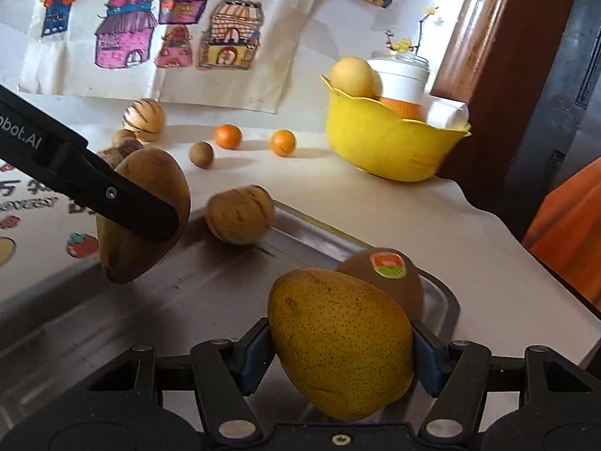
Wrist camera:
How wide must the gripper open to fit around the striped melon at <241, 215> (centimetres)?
5.0 cm
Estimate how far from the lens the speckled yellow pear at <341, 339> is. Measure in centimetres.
11.0 cm
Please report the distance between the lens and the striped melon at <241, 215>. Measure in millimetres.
232 mm
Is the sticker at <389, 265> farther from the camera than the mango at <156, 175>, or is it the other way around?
the sticker
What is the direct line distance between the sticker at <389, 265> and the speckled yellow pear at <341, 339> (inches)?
3.5 in
